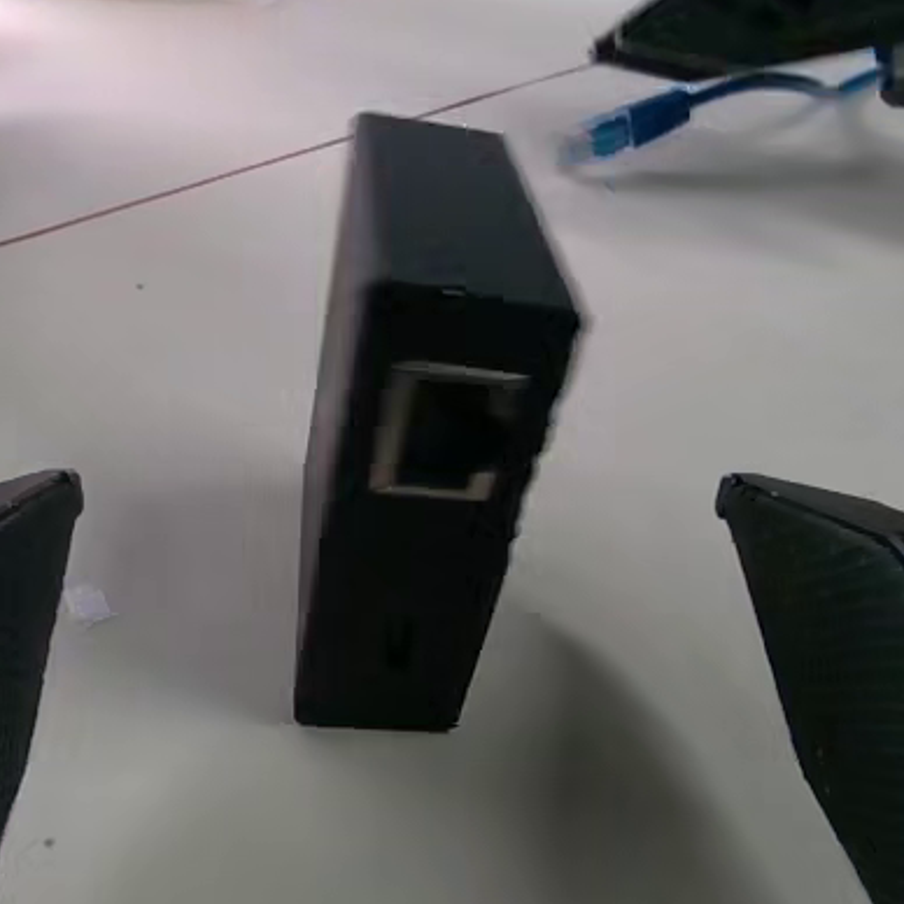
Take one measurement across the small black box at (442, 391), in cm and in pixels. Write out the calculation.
True size: about 6.3 cm
Edge pixels: (391, 727), (482, 133)
Apparent size = sqrt((482 - 391)^2 + (727 - 133)^2) = 601 px
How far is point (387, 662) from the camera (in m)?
0.094
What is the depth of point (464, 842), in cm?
9.0
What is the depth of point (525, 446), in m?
0.074
